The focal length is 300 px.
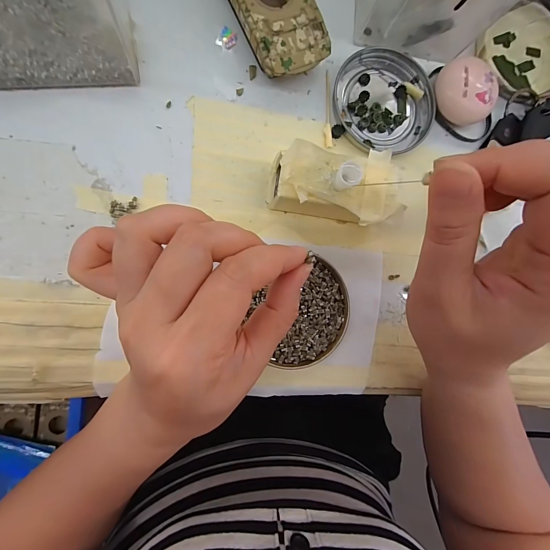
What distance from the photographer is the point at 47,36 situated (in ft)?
0.604

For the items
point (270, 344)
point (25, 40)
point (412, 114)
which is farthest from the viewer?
point (412, 114)

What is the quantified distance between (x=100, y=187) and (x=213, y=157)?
77 mm

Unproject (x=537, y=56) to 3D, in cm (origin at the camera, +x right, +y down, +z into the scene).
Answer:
(22.6, -18.8, 25.9)

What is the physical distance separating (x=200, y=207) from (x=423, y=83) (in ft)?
0.647

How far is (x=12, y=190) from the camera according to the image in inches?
7.41

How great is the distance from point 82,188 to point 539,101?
35.2 cm

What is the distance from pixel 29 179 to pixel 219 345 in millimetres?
174

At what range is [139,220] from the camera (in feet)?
0.381

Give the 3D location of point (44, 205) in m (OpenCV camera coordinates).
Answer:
(-0.146, -0.044, 0.191)

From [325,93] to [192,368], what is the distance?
0.703ft

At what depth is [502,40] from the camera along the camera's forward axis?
0.830ft

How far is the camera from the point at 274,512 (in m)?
0.208

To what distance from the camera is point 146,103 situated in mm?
202

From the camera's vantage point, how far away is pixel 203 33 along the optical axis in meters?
0.213

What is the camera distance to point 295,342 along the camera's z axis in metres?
0.206

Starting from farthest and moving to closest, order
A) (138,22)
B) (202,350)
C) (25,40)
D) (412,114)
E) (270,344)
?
1. (412,114)
2. (138,22)
3. (25,40)
4. (270,344)
5. (202,350)

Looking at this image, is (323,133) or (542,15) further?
(542,15)

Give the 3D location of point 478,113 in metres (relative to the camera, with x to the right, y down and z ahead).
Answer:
(0.154, -0.122, 0.228)

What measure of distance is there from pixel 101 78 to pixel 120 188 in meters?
0.069

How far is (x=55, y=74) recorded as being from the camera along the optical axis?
18.6cm

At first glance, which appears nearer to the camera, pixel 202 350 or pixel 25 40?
pixel 202 350

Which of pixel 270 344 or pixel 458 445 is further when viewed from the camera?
pixel 458 445
